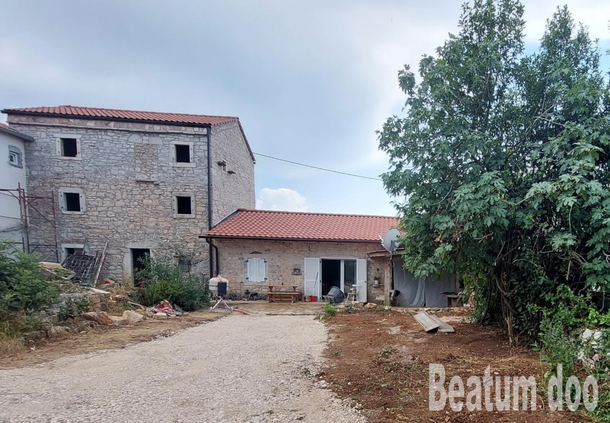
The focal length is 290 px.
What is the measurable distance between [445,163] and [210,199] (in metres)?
9.88

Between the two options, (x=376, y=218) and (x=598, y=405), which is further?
(x=376, y=218)

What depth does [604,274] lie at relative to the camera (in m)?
3.82

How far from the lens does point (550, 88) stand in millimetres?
4566

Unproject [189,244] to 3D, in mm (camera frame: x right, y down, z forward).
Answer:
(-4845, 1380, 12047)

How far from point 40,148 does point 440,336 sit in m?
15.7

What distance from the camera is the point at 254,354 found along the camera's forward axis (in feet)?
16.6

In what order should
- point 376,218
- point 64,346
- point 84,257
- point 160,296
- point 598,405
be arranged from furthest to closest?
point 376,218, point 84,257, point 160,296, point 64,346, point 598,405

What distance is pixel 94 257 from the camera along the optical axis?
11.6m

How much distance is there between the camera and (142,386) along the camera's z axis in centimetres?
372

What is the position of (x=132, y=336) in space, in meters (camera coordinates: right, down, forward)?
(-3.70, 2.70, 6.16)

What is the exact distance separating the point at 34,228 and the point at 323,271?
1206 centimetres

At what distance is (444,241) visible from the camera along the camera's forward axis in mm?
4758

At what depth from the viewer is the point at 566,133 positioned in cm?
413

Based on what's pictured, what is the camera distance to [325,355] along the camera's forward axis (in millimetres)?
4918

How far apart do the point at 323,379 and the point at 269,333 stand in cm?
301

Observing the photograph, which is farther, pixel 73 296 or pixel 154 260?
pixel 154 260

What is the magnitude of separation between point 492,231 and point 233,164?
1262cm

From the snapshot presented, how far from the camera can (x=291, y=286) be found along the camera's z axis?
12.0 m

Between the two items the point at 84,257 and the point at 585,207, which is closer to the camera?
the point at 585,207

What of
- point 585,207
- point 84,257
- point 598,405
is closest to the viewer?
point 598,405

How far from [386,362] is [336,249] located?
314 inches

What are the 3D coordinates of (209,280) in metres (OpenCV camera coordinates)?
(-3.54, 2.58, 10.63)
